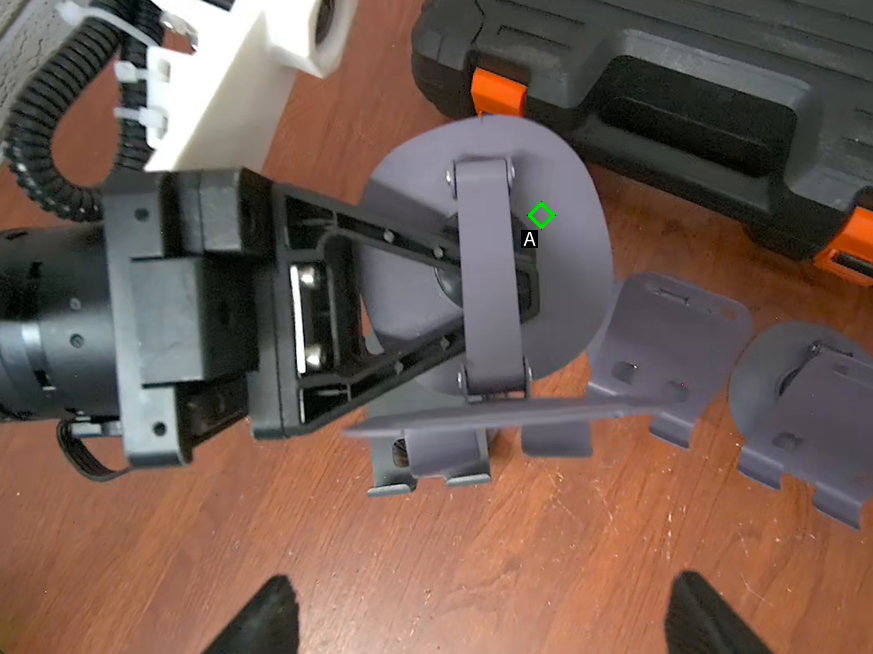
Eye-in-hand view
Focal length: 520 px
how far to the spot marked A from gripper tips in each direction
right by 0.6 in, then up by 1.5 in, then forward by 3.9 in
